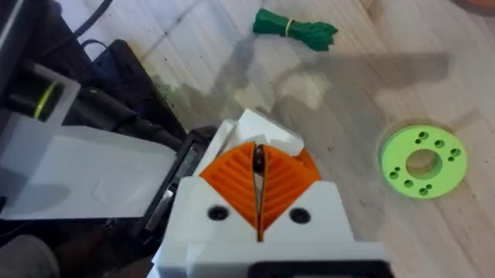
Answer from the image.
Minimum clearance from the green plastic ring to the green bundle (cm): 12.7 centimetres
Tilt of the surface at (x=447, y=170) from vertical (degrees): 84 degrees
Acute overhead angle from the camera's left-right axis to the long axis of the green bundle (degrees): 16 degrees
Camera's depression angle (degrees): 68 degrees
